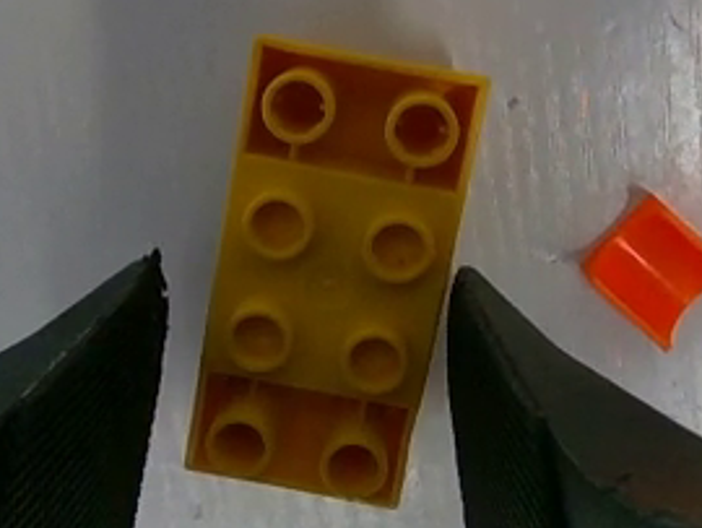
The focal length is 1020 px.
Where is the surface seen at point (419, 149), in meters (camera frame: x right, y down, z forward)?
(0.009, -0.015, 0.133)

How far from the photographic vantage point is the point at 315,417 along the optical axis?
144 millimetres

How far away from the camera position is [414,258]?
5.37 inches

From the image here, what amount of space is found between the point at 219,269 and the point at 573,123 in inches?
2.22

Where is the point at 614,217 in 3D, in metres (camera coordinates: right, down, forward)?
(0.040, -0.007, 0.154)

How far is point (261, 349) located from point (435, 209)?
0.099ft

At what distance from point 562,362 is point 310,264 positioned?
0.041m

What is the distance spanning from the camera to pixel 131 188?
156mm

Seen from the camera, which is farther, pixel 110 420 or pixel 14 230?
pixel 14 230

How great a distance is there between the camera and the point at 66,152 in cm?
15.4

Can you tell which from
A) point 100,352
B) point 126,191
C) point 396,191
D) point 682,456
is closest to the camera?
point 682,456

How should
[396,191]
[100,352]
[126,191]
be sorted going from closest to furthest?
1. [100,352]
2. [396,191]
3. [126,191]

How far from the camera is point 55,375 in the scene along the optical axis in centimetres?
10.2

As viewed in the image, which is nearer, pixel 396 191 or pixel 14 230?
pixel 396 191

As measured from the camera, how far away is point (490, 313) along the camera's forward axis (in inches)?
4.90

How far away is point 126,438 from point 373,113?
0.052 m

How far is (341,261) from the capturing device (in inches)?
5.40

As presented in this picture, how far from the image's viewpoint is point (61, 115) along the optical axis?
15.3 cm

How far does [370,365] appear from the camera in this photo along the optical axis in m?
0.141

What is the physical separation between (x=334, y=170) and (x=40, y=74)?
0.050 metres

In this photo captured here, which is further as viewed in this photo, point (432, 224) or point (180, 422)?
point (180, 422)

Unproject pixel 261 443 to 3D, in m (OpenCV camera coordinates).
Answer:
(-0.013, 0.025, 0.145)

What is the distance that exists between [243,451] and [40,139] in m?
0.056
